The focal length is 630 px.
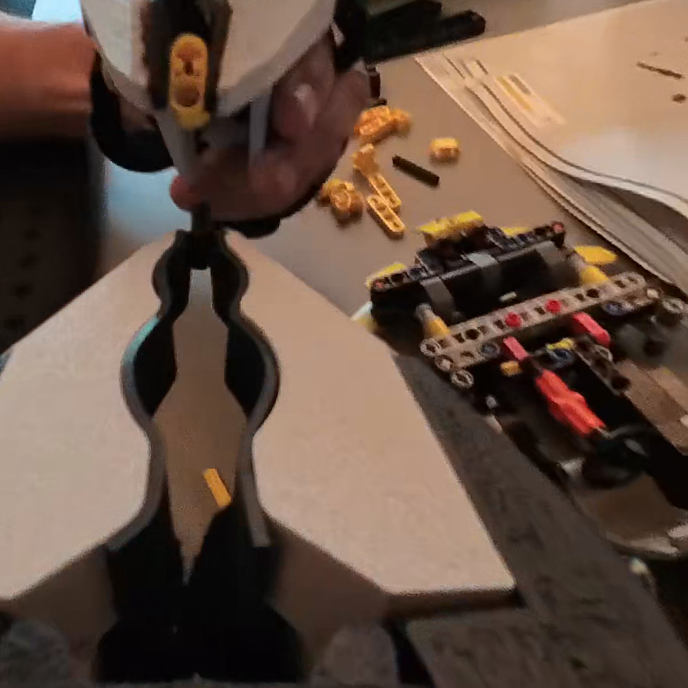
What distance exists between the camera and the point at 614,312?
0.251 meters

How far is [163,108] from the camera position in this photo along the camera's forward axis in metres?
0.110

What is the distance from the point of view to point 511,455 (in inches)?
3.42

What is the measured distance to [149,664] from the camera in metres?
0.191

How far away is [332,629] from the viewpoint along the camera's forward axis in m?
0.072

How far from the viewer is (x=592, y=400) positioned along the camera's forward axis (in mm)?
228

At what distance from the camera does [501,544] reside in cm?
7.6
